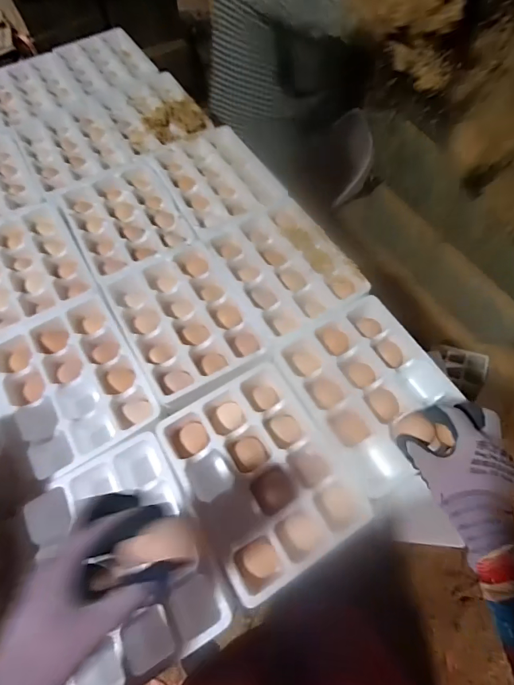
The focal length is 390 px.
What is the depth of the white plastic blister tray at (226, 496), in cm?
51.4
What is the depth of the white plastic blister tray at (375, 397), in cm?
55.7
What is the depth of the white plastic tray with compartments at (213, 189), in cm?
74.9
